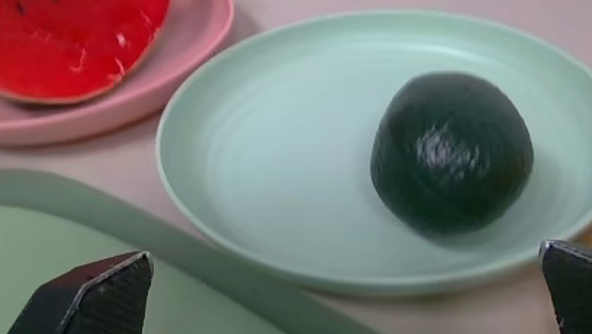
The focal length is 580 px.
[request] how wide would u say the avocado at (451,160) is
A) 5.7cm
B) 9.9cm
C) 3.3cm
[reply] A
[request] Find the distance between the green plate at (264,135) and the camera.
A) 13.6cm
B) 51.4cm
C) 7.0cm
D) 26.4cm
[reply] D
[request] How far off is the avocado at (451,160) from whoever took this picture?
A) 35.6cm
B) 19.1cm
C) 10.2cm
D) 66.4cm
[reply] B
